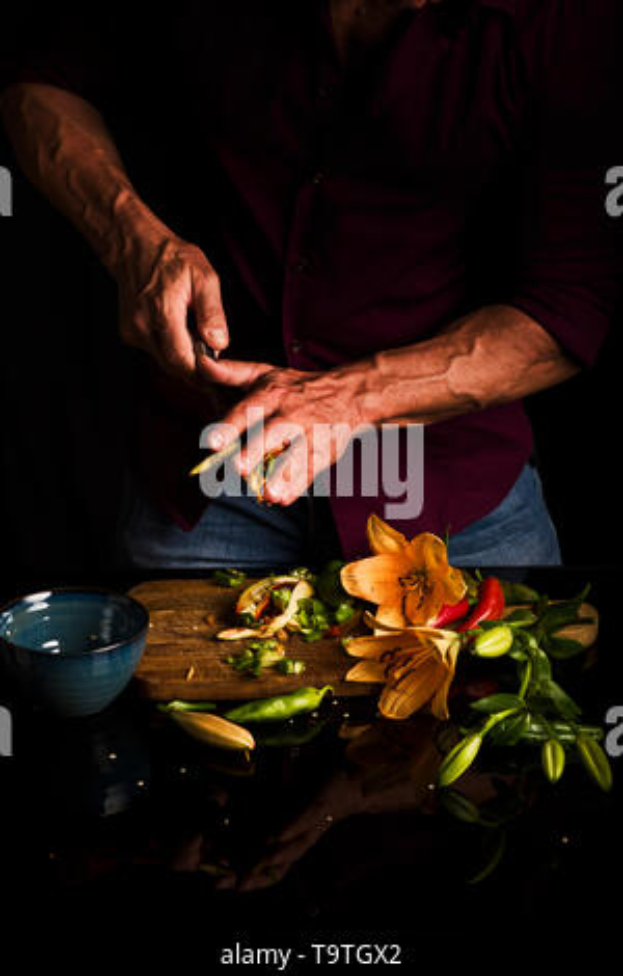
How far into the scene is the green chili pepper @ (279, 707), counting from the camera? 4.0 feet, roughly.
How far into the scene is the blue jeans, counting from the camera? 5.2 feet, roughly.
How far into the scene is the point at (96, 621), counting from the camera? 4.2 feet, roughly.
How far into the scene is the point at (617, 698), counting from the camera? 4.2 feet, roughly.
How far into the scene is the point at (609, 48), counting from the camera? 4.7 feet, roughly.
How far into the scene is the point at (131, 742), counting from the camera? 4.0 feet, roughly.
